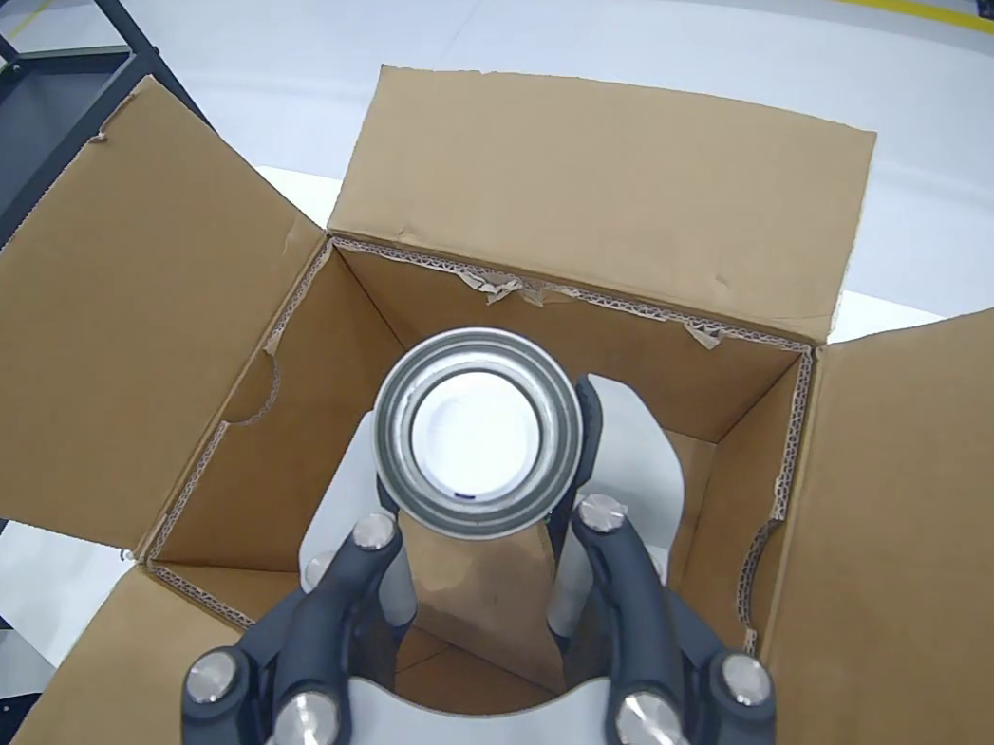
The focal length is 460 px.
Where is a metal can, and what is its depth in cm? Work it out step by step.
Location: (478, 417)
Endpoints: (478, 327), (478, 539)
Size in pixels = 539 - 327 = 212 px
True size ≈ 4.2 cm
Depth = focal length · true size / size in pixels = 460 · 4.2 / 212 = 9.1 cm
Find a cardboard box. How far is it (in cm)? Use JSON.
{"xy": [160, 372], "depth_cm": 24.4}
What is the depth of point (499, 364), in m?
0.095
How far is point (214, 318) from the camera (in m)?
0.260
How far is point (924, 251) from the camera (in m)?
1.089
